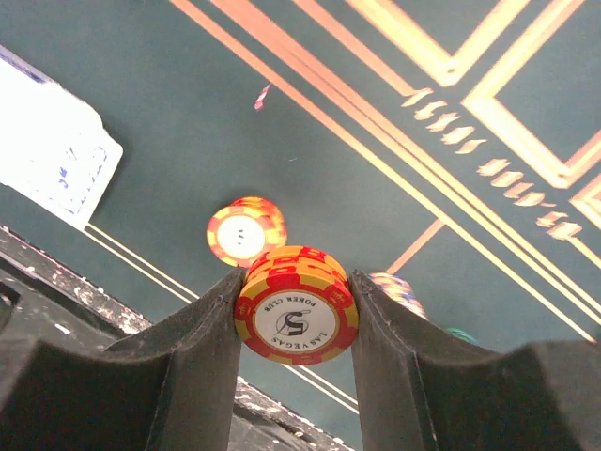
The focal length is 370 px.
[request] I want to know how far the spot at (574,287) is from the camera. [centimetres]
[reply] 23.9 centimetres.
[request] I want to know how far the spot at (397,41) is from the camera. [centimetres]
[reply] 19.4 centimetres.
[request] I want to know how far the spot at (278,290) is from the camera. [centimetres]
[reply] 11.3 centimetres.
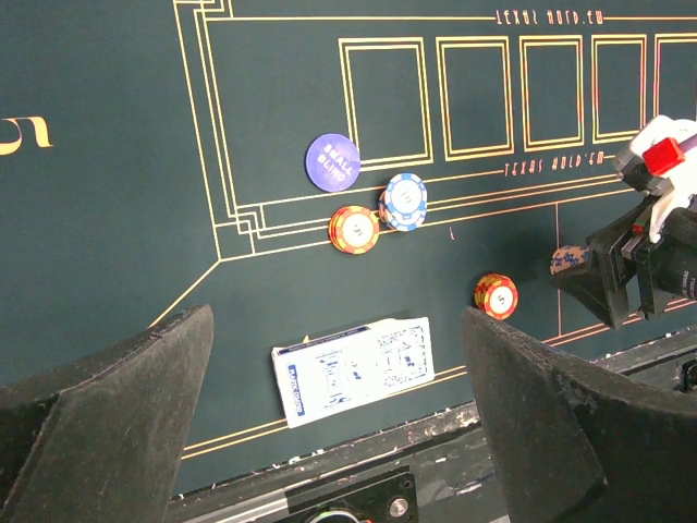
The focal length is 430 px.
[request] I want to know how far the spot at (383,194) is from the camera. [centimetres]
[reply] 36.5 centimetres.
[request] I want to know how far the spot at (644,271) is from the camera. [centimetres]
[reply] 32.1 centimetres.
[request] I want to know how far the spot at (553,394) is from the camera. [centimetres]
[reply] 8.2 centimetres.
